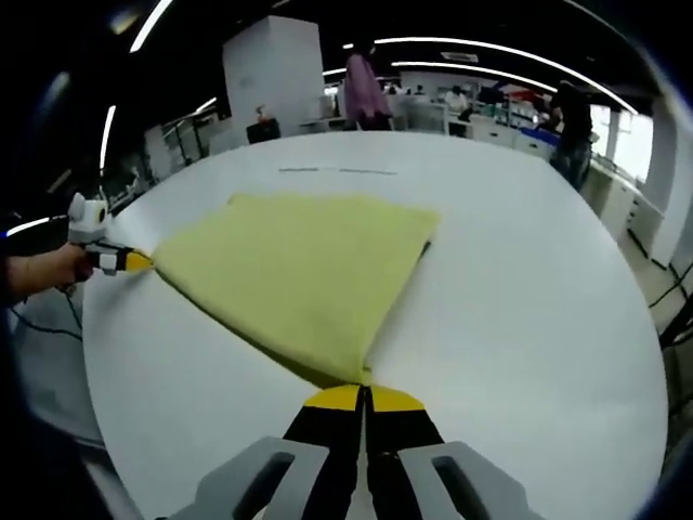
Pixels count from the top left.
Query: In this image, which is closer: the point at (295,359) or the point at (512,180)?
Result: point at (295,359)
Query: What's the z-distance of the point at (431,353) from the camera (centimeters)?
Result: 13.7
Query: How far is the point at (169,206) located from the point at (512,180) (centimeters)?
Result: 90.2
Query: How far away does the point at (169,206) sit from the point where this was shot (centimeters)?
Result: 50.4
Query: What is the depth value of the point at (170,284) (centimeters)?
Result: 22.0
